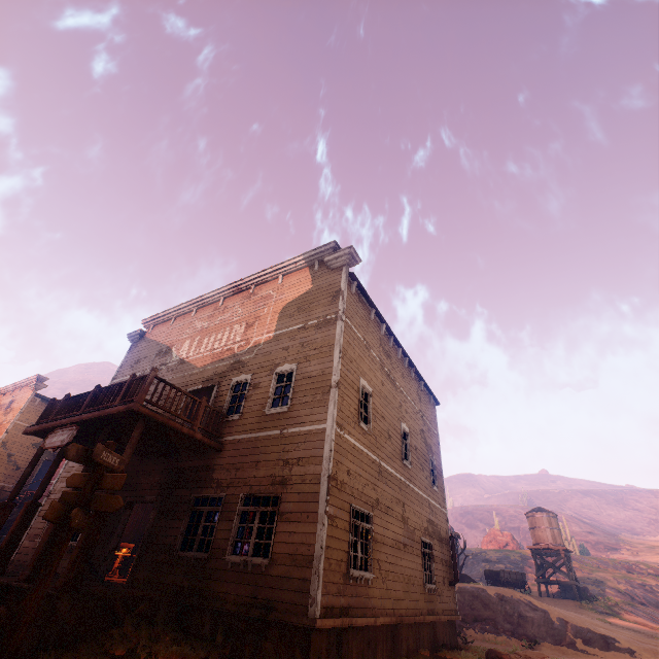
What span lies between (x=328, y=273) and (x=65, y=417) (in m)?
9.92

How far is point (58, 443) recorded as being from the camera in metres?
9.32

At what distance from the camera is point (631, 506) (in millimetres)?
79625

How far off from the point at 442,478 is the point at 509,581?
18981mm

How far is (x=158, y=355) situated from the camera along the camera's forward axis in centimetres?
1662

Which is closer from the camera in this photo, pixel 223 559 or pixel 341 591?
pixel 341 591

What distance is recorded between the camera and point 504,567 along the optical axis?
128ft

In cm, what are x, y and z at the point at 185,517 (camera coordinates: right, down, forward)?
(-421, 551, 966)

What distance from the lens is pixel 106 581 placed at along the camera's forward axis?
35.8ft

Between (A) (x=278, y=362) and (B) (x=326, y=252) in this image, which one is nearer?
(A) (x=278, y=362)

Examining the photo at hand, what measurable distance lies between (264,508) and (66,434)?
6096 mm

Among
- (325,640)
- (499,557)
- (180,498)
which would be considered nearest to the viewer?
(325,640)

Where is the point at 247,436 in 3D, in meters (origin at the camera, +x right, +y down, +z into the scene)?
(-2.56, 3.34, 10.32)

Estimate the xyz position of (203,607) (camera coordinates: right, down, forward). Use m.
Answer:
(-2.97, 6.53, 7.75)

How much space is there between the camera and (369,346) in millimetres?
12922

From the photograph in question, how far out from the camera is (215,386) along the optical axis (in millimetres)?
12469

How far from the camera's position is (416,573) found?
1160 centimetres

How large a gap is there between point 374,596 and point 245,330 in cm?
996

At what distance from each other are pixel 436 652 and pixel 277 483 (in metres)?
9.09

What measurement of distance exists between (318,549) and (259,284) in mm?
11229

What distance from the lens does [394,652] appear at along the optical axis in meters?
9.20

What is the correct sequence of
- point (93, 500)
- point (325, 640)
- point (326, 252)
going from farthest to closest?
point (326, 252) → point (325, 640) → point (93, 500)

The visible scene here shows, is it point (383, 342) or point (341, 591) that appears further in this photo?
point (383, 342)
